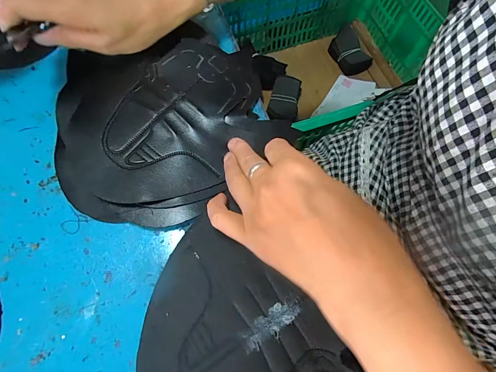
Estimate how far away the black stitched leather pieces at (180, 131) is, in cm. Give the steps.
Edge pixels: (55, 115), (297, 115)
Physical span ~ 22.5 cm
Span in the image = 297 - 55 = 242 px
Focal length ~ 280 px
Distance = focal length * physical span / span in the image = 280 * 22.5 / 242 = 26.0 cm
